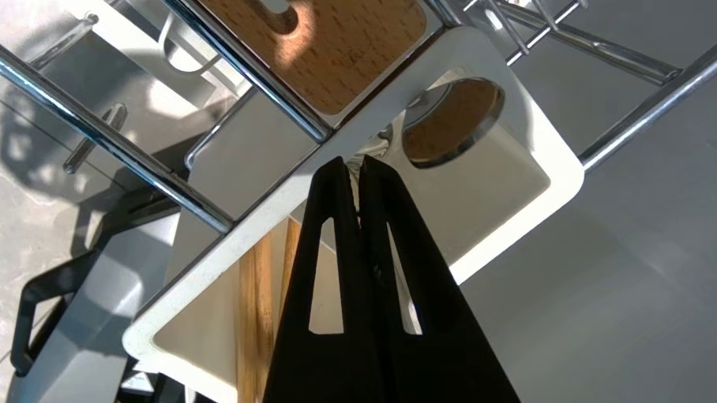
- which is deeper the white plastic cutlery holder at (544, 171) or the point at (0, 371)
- the point at (0, 371)
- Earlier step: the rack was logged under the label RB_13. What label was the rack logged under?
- RB_13
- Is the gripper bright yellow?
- No, it's black
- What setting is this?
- A dish rack by a metal sink
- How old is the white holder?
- I can't tell its age from the photo.
